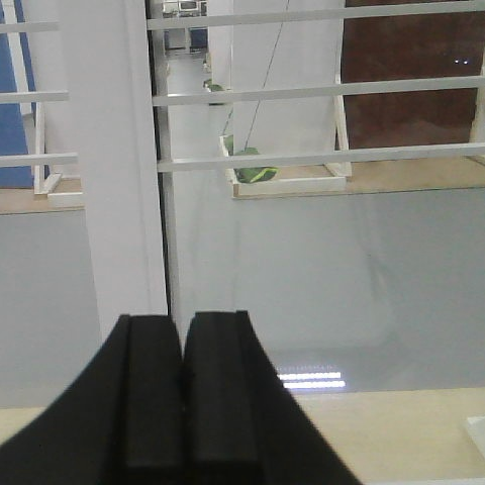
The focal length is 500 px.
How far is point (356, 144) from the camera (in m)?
0.50
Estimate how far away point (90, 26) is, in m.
0.46
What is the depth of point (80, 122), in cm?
49.4
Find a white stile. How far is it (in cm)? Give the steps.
Location: (117, 172)
Edges: (80, 169), (155, 164)
Span in the image = sqrt((155 - 80)^2 + (169 - 164)^2) = 75 px
Actual span ≈ 7.7 cm
Depth = focal length * actual span / span in the image = 500 * 7.7 / 75 = 51.3 cm
